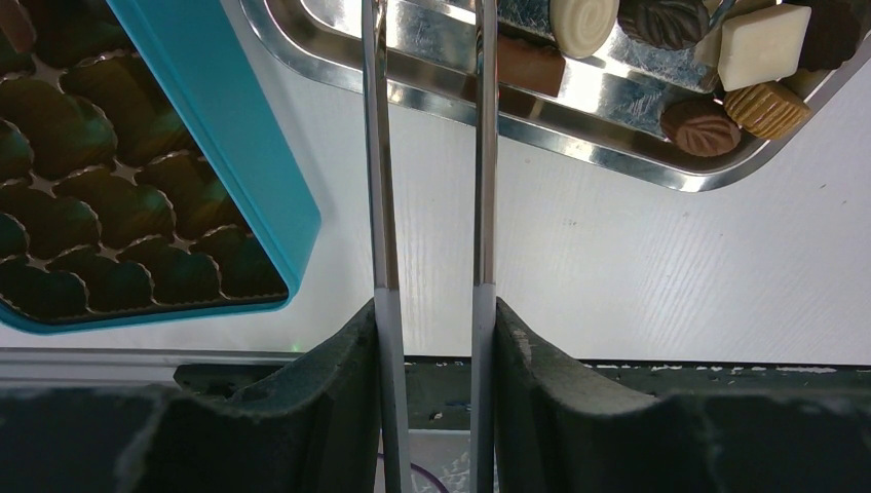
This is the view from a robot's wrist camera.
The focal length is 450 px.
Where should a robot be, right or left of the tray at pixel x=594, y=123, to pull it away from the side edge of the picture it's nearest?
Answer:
left
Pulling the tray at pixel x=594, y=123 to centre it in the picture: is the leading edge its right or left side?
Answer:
left
